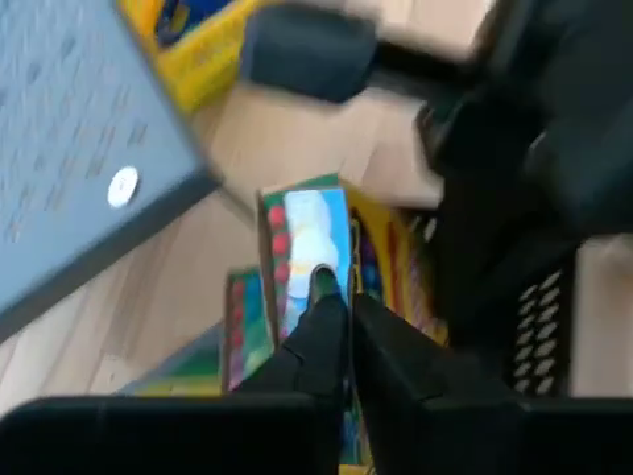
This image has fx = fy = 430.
Input: From this vantage point, how far off is the point at (108, 283) (centimeters)?
Output: 28.0cm
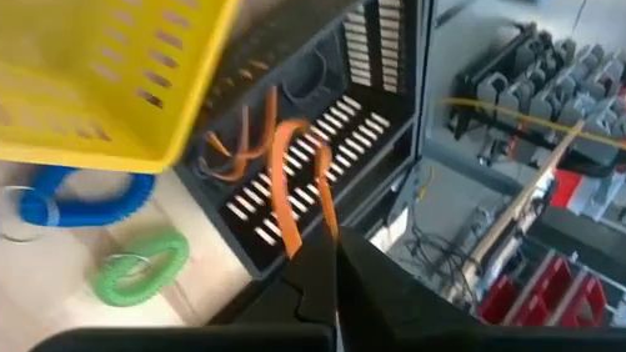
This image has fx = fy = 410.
Input: From this vantage point, how far off is the point at (414, 86) (centimeters)?
Output: 25.9cm
